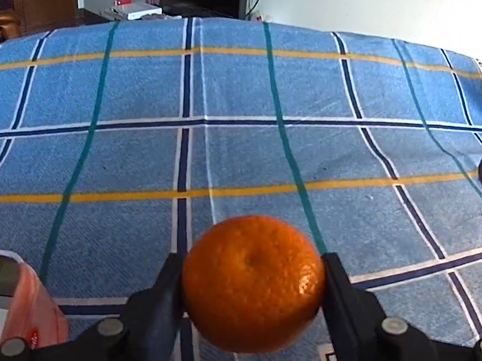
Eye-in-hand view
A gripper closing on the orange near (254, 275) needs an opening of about 1.7 in.
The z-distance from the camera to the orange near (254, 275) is 3.6 in.
